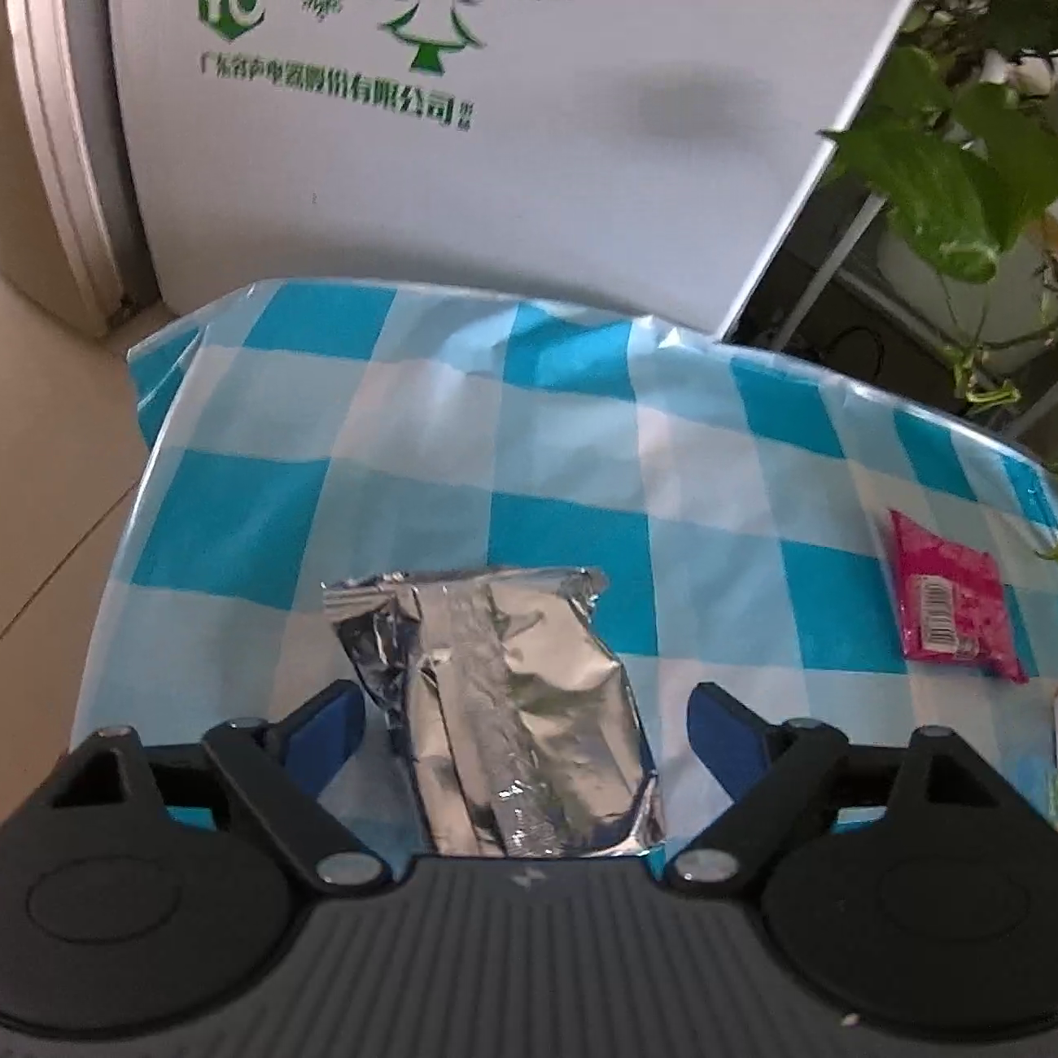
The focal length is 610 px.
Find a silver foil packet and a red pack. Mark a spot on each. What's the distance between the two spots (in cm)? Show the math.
Silver foil packet: pixel (514, 714), depth ≈ 13.0 cm
Red pack: pixel (952, 615), depth ≈ 20.8 cm
Offset across the image ≈ 18.1 cm
Depth offset = 20.8 − 13.0 = 7.8 cm
Distance = √(offset across the image² + depth offset²) = √(18.1² + 7.8²) = 19.7 cm
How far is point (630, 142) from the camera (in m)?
0.217
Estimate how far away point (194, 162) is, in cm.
34.1
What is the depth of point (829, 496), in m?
0.245
